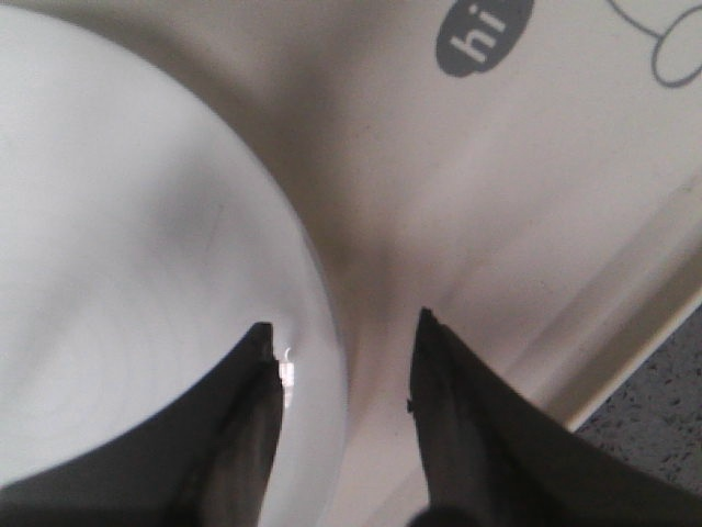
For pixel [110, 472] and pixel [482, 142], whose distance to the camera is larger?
Pixel [482, 142].
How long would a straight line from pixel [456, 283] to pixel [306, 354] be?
~45 millimetres.
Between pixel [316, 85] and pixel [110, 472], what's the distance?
~101 millimetres.
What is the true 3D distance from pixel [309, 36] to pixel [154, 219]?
~62 millimetres.
